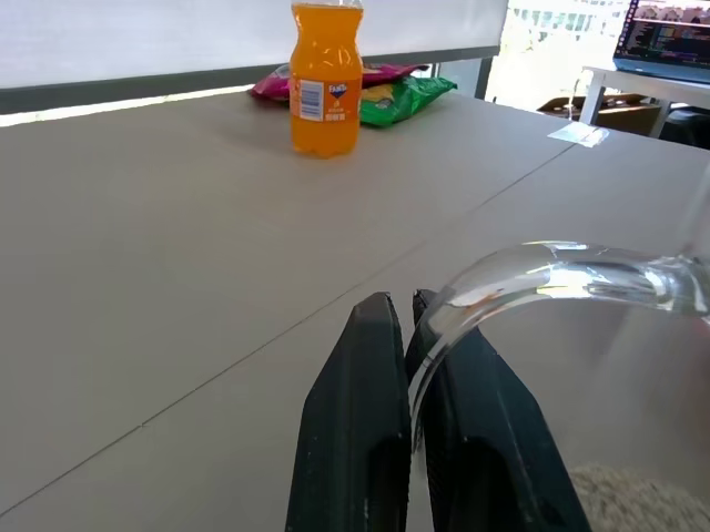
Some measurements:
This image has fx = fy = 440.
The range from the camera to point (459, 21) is 1188mm.
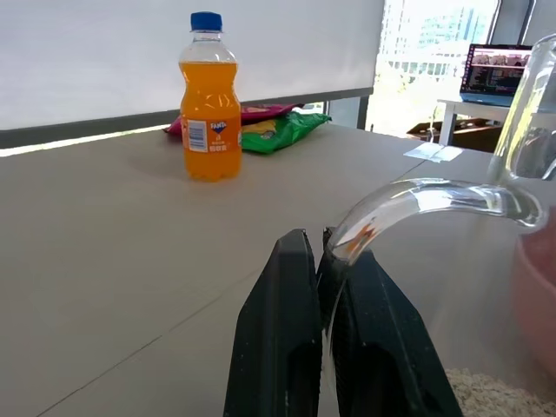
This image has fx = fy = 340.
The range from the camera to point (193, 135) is 354mm.
